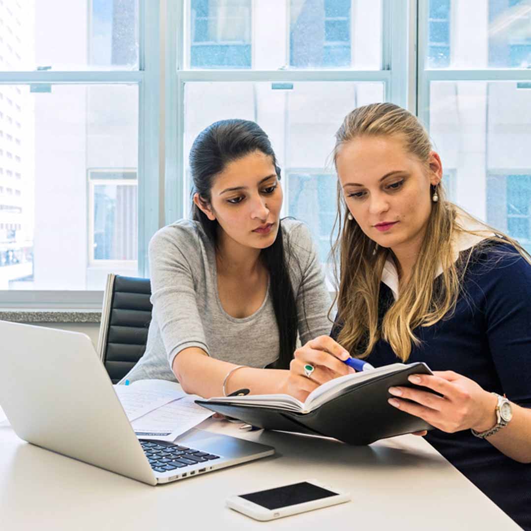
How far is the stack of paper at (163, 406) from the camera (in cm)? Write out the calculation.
Opposite edges: (124, 411), (212, 412)
Actual size across the view ≈ 15.3 cm
Apparent size = √((212 - 124)² + (412 - 411)²) = 88 px
Focal length ≈ 690 px
Depth = focal length × actual size / apparent size = 690 × 15.3 / 88 = 120.0 cm
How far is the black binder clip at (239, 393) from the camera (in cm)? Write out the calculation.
Opposite edges: (227, 394), (249, 393)
Actual size across the view ≈ 3.7 cm
Apparent size = √((249 - 227)² + (394 - 393)²) = 22 px
Depth = focal length × actual size / apparent size = 690 × 3.7 / 22 = 116.0 cm
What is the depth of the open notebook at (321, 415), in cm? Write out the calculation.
Opposite edges: (200, 406), (426, 364)
Actual size across the view ≈ 31.3 cm
Apparent size = √((426 - 200)² + (406 - 364)²) = 230 px
Depth = focal length × actual size / apparent size = 690 × 31.3 / 230 = 93.9 cm
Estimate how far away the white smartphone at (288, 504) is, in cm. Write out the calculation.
Opposite edges: (227, 505), (349, 498)
Actual size across the view ≈ 13.6 cm
Apparent size = √((349 - 227)² + (505 - 498)²) = 122 px
Depth = focal length × actual size / apparent size = 690 × 13.6 / 122 = 76.9 cm
